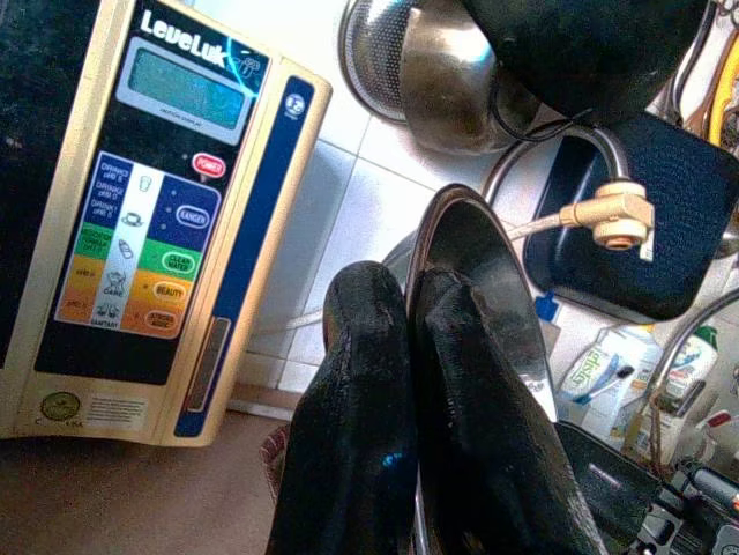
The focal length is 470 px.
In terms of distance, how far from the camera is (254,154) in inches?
11.41

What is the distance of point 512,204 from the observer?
0.610 meters

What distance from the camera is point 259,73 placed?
0.917ft

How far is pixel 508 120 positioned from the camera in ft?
1.466

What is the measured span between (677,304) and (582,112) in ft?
1.227

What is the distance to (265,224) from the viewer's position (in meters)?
0.305

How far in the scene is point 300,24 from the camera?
0.452 m

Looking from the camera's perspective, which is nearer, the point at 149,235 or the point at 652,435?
the point at 149,235

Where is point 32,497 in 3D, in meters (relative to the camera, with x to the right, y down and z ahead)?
(-0.189, 0.123, 0.257)

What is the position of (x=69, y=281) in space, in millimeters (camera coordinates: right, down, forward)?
(-170, 2, 259)

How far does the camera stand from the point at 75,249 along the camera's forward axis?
0.256 meters

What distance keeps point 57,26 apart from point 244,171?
0.115m

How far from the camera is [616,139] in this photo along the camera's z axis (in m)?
0.452

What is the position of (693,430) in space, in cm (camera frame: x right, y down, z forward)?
(57.3, 27.1, 80.9)

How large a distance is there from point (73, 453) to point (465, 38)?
1.422ft

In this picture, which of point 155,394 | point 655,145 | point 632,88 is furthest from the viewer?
point 655,145

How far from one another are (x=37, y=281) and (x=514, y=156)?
47.5 centimetres

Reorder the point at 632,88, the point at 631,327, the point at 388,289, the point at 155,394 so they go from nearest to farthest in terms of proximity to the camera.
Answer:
the point at 388,289
the point at 155,394
the point at 632,88
the point at 631,327

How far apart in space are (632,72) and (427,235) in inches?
15.02

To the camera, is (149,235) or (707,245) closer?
(149,235)

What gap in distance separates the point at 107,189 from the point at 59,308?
2.88 inches

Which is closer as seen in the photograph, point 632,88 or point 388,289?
point 388,289

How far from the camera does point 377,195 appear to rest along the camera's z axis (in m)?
0.524
